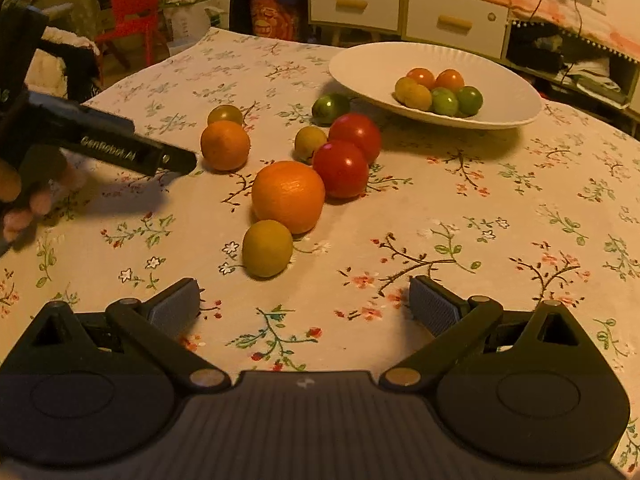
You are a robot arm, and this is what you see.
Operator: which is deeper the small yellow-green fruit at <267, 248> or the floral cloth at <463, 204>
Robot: the floral cloth
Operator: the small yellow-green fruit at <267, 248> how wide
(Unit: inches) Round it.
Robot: approximately 1 in
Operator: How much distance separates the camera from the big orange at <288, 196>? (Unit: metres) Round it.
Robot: approximately 0.17 m
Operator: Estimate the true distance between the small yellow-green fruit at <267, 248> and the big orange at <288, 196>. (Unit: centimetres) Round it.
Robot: approximately 3 cm
